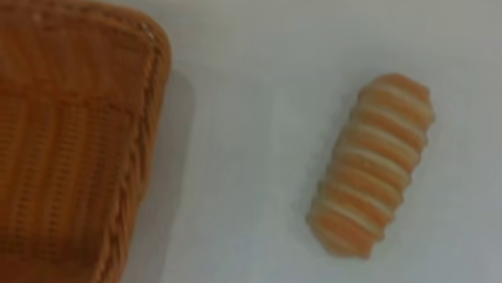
Length of the bread? No need to be exact.
That's around 6 inches.
Can you tell whether the bread is broader than 1 inch? True or false?
True.
Tell me the distance from the camera to the bread. No need to be exact.
Roughly 16 inches.
what is distance of the basket to the camera
No need to be exact.
Roughly 16 inches.
